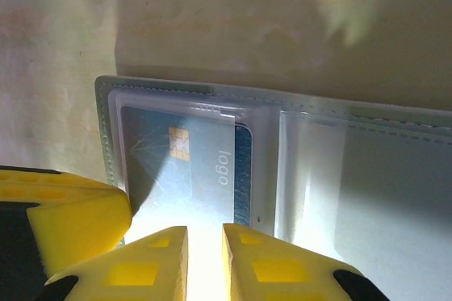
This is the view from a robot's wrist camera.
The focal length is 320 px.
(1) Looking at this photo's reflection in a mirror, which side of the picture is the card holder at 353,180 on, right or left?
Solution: left
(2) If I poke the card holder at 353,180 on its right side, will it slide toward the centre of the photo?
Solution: yes
